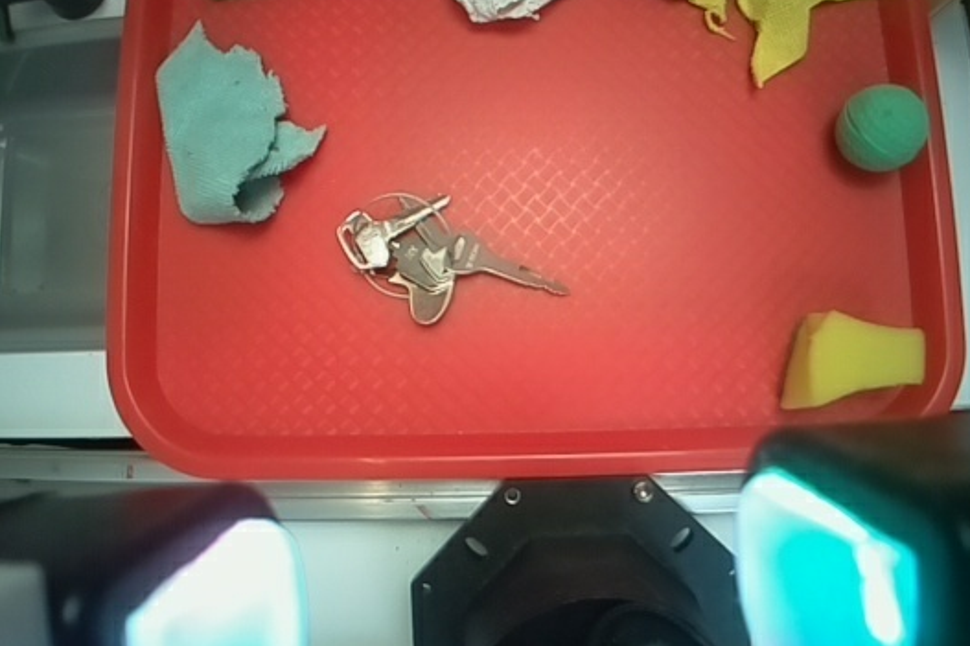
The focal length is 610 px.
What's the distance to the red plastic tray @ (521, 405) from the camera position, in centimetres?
roughly 29.8 centimetres
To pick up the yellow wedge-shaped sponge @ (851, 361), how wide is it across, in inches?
roughly 1.5 inches
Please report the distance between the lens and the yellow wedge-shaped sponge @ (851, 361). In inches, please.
roughly 11.2 inches
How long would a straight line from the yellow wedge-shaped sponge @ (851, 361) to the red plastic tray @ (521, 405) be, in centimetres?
roughly 15.9 centimetres
